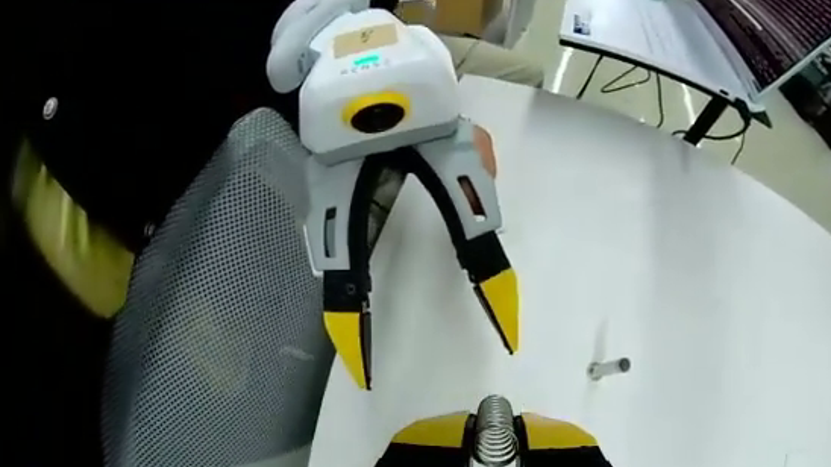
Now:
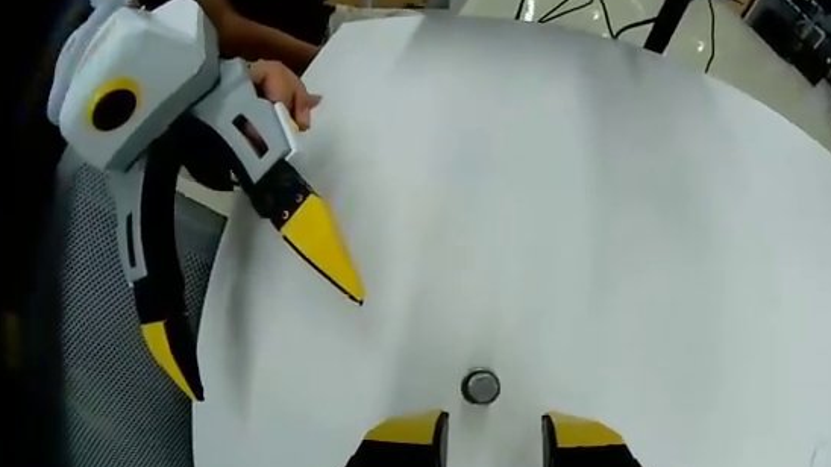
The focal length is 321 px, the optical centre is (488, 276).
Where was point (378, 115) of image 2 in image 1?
[514, 176]
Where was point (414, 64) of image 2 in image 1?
[535, 136]
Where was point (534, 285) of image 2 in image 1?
[618, 314]
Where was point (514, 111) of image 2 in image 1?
[608, 193]
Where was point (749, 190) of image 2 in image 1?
[752, 263]
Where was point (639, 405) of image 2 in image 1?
[671, 395]
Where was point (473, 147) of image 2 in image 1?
[583, 217]
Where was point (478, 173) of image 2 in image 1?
[587, 236]
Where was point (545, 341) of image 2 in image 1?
[622, 349]
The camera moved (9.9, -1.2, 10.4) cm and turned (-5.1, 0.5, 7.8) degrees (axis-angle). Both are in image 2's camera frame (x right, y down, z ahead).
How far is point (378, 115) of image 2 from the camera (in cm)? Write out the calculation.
Match in image 1: (514, 176)
Lens distortion: too large to triangulate
Depth ≈ 22.7 cm
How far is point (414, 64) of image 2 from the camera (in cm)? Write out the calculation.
Match in image 1: (535, 136)
Lens distortion: too large to triangulate
Depth ≈ 24.8 cm
